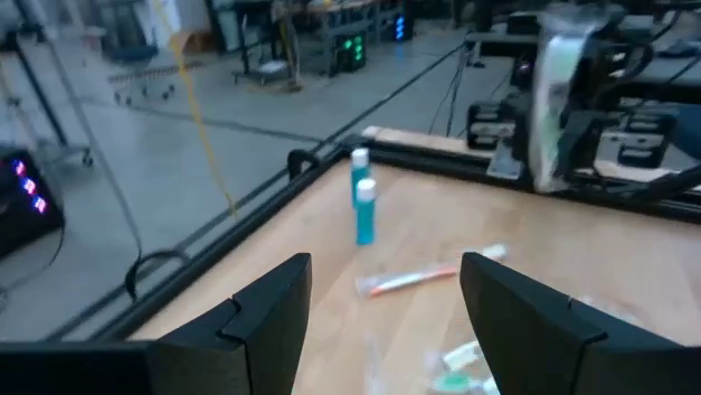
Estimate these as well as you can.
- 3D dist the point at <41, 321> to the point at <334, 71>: 14.3 ft.
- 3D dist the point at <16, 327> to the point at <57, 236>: 2.3 ft.
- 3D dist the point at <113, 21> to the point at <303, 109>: 9.3 ft.
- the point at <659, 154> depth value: 1.1 ft.
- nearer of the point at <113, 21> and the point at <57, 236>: The point at <57, 236>.
